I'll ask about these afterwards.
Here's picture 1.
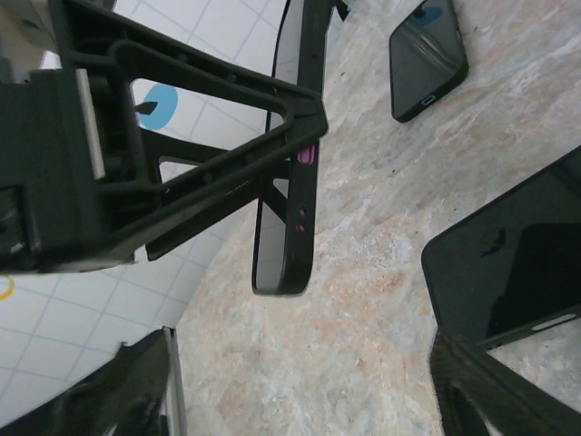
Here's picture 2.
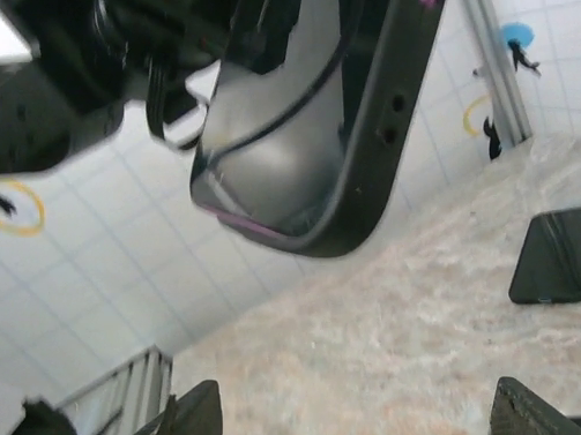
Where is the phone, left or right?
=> right
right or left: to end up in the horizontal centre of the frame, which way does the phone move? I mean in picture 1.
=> left
